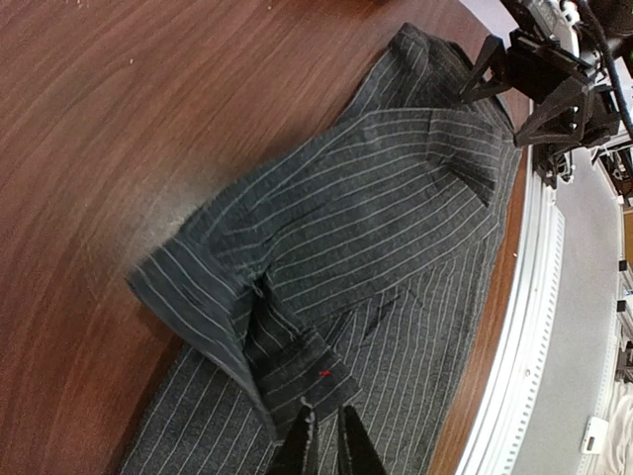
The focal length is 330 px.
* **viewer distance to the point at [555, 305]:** 41.7 cm
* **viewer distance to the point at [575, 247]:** 48.0 cm
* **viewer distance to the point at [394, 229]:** 26.2 cm
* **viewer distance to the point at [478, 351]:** 32.6 cm
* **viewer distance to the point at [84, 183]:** 18.4 cm
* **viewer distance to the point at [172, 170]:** 21.4 cm
